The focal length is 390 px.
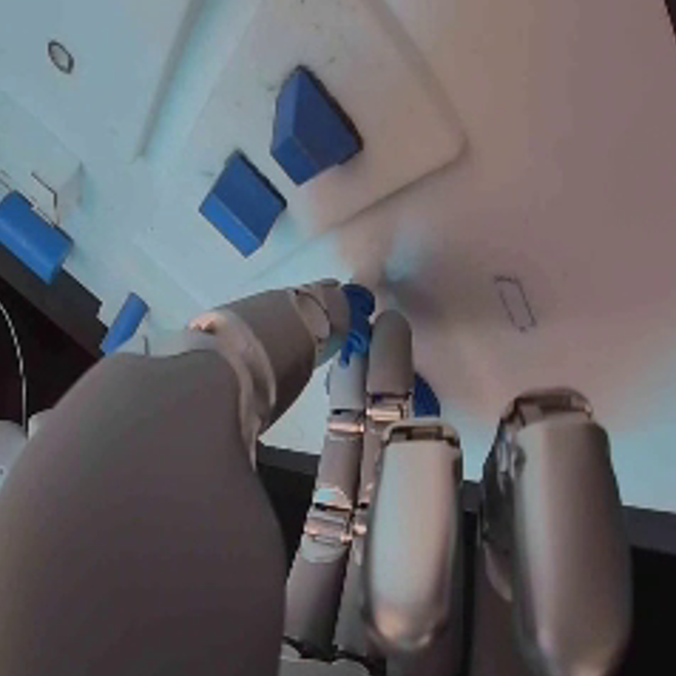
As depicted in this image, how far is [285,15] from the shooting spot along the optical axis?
3.20 inches

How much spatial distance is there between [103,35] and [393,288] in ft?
0.399

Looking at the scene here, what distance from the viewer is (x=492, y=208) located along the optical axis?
10.5 centimetres

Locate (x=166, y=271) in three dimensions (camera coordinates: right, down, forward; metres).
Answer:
(-0.099, -0.034, 0.213)

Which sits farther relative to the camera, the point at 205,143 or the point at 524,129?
the point at 205,143

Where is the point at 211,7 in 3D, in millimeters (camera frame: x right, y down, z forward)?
(-30, -75, 92)

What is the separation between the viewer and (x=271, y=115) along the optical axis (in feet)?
0.339

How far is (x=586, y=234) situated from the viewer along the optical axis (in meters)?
0.095

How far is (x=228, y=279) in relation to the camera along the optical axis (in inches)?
7.48

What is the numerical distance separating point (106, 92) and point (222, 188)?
0.060 metres

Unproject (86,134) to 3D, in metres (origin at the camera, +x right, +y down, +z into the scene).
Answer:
(-0.110, -0.081, 0.147)

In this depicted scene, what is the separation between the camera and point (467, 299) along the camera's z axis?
0.133 m

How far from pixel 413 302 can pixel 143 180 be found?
0.126 metres

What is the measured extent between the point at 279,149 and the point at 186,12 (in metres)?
0.042

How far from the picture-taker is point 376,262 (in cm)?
14.0

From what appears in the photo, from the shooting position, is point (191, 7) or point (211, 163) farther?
point (211, 163)

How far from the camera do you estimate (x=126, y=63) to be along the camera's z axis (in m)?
0.104

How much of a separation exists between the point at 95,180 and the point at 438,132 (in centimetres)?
17.4

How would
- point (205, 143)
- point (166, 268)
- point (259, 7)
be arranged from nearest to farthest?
point (259, 7)
point (205, 143)
point (166, 268)

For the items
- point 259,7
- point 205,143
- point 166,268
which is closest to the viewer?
point 259,7

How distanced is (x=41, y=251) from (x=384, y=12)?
0.262 metres

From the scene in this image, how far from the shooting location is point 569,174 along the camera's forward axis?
87 mm

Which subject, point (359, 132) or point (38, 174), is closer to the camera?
point (359, 132)
